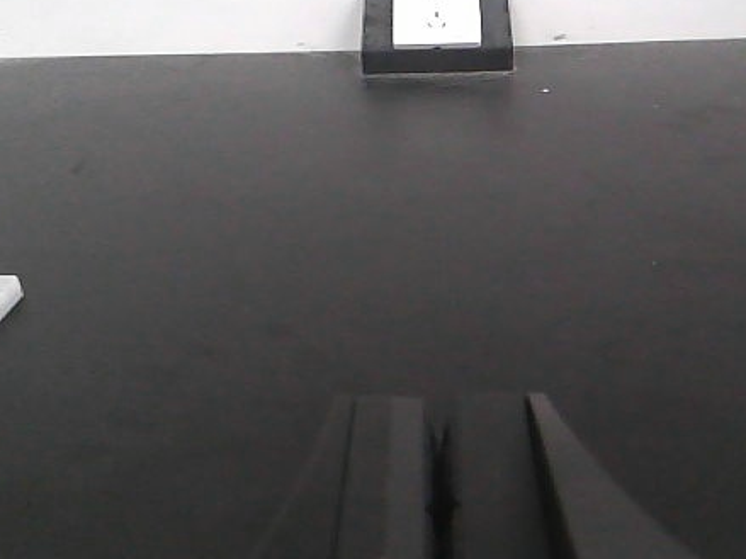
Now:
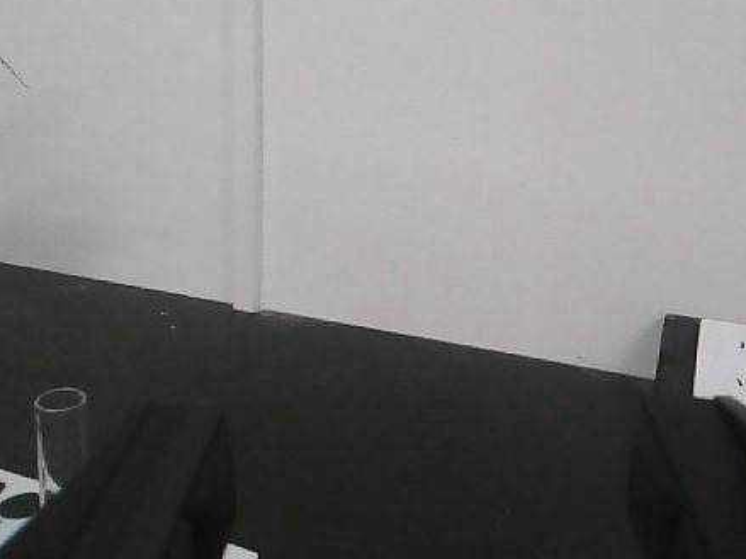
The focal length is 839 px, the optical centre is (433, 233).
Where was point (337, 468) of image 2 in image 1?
[75, 148]
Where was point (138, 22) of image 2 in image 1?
out of view
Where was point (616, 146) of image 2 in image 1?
out of view
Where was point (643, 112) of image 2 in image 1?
out of view
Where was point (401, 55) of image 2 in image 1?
out of view
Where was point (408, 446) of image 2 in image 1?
[142, 124]
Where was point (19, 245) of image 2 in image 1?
out of view
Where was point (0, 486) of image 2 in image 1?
out of view
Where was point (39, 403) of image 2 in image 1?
out of view
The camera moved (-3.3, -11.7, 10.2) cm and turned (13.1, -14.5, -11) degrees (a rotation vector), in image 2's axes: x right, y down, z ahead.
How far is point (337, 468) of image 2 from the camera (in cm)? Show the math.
In image 1: (75, 148)
Lens distortion: small
Corrected for the turn = (75, 148) rotated by (-13.1, 14.5, 11) degrees = (309, 297)
Parallax in y = 297 − 468 = -171 px
Pixels from centre = 297 − 233 = 64 px
Depth = (focal length × move down − pixels from centre × move ahead) / parallax = (839 × (-11.7) − 64 × 10.2) / (-171) = (-9816.3 − 652.8) / (-171) = -10469.1 / (-171) = 61.2 cm
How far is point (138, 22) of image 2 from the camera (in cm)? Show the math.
In image 1: out of view, so can't triangulate
Depth ≈ 88.3 cm
